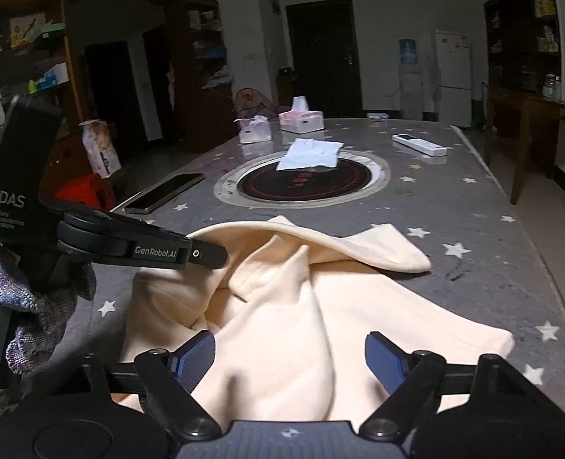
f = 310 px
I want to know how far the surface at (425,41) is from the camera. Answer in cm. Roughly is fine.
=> 360
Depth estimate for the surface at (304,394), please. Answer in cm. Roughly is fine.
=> 17
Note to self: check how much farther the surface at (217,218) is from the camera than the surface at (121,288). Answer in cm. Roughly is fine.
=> 12
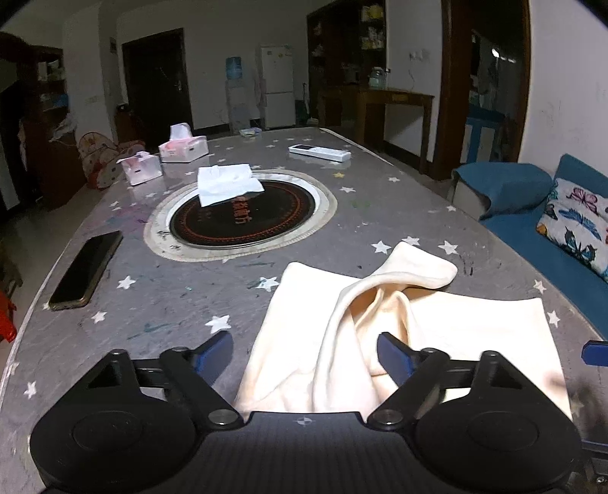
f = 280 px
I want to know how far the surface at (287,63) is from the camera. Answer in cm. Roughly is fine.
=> 352
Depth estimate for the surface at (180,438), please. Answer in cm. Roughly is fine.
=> 5
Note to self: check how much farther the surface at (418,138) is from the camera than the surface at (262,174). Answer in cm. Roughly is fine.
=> 177
